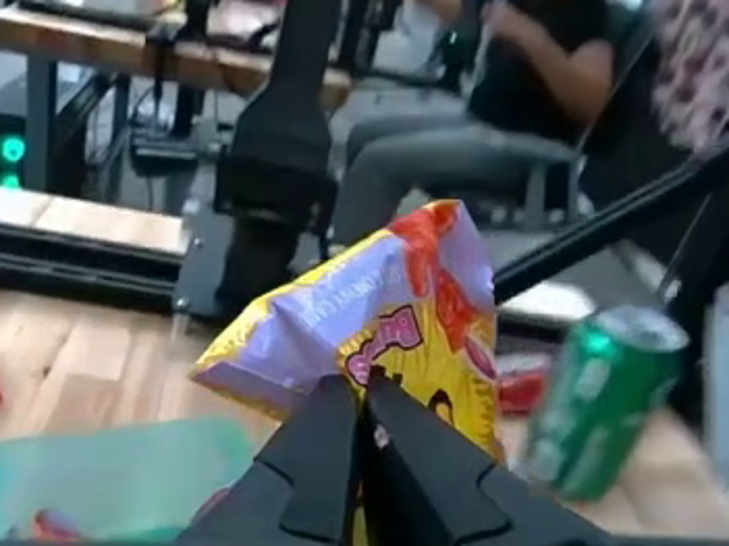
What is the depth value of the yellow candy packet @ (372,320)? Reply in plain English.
About 11.0 centimetres from the camera.

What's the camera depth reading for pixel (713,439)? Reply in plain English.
About 54.8 centimetres.

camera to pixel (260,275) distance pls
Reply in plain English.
Somewhere near 52.4 centimetres.

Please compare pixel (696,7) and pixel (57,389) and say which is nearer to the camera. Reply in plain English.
The closer one is pixel (57,389).

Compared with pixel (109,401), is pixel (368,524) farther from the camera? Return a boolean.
False

